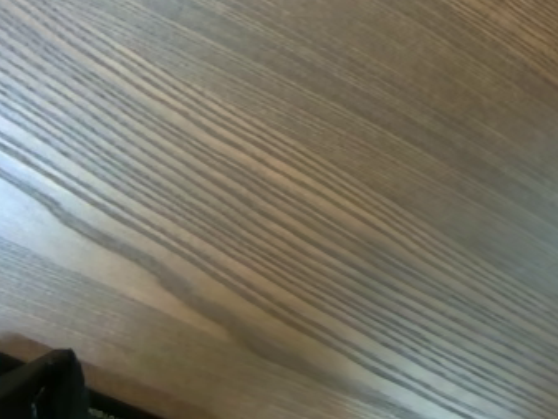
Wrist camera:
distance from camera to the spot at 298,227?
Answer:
35.9cm
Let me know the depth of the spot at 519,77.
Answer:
31.9cm
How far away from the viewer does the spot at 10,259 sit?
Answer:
37.6cm
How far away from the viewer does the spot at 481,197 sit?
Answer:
34.6cm
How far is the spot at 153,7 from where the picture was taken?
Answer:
31.7cm
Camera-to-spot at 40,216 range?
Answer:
36.4cm
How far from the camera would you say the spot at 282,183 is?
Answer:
34.9cm
